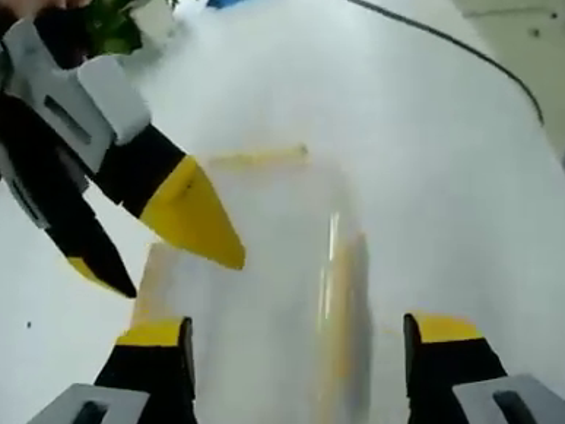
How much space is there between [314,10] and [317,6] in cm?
1.5

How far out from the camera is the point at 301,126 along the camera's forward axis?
0.931ft

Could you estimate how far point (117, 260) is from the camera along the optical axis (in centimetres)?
15.9

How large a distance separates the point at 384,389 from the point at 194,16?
75.7cm

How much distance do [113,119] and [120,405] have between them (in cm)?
8.4

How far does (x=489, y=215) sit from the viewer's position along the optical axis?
0.18m

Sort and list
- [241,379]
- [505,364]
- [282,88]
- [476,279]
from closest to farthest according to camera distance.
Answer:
[505,364] → [476,279] → [241,379] → [282,88]

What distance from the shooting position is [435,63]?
261mm

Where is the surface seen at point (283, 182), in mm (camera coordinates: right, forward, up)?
(1, 259, 25)

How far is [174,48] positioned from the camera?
20.58 inches

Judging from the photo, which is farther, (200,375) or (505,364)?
(200,375)

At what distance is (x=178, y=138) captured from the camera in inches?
13.75

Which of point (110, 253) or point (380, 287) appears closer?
point (110, 253)

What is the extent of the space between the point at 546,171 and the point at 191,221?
9.60 inches

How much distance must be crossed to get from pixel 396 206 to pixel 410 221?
0.052 ft

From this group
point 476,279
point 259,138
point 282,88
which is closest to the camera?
point 476,279

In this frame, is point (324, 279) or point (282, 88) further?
point (282, 88)

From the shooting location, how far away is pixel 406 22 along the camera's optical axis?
31.0 cm

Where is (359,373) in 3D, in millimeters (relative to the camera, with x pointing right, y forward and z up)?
(45, 168, -100)

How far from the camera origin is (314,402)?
0.550ft

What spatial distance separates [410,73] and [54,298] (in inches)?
18.99

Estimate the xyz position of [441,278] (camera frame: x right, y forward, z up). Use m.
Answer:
(0.100, 0.176, -0.045)

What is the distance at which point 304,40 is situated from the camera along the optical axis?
0.36 m
